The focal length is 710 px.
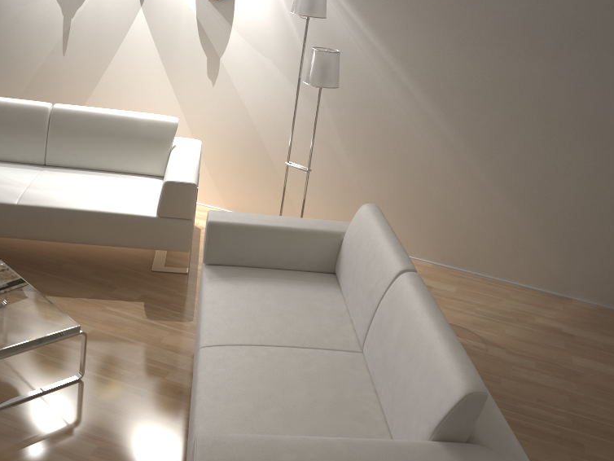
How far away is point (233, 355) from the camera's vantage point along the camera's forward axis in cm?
259

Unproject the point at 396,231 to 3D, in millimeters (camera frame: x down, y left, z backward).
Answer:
(5, -585, -4658)

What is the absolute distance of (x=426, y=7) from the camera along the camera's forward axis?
13.6ft

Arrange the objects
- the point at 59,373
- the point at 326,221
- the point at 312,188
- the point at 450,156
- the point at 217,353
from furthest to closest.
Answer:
1. the point at 312,188
2. the point at 450,156
3. the point at 326,221
4. the point at 59,373
5. the point at 217,353

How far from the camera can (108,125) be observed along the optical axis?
4175 millimetres

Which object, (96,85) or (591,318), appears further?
(96,85)

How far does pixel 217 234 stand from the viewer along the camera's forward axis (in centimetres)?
324

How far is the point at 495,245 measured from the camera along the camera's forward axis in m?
4.48

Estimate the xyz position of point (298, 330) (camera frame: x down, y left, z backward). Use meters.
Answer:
(0.38, 0.03, -2.80)

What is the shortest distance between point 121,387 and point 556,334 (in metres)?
2.32

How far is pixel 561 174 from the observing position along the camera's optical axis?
4.22 m

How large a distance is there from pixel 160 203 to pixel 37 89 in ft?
6.97

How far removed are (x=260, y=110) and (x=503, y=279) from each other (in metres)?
1.90

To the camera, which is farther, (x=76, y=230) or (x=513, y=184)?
(x=513, y=184)

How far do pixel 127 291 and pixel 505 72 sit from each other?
8.09 ft

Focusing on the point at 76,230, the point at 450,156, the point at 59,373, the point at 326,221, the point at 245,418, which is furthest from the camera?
the point at 450,156

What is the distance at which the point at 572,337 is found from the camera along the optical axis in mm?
3952

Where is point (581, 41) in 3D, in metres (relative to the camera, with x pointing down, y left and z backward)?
(-1.08, -1.57, -3.95)

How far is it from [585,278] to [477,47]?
5.08 feet

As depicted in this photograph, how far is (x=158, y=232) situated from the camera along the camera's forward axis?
3.76 metres

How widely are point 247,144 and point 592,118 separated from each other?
2197 mm

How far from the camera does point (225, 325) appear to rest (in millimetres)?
2775

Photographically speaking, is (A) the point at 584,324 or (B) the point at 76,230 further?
(A) the point at 584,324
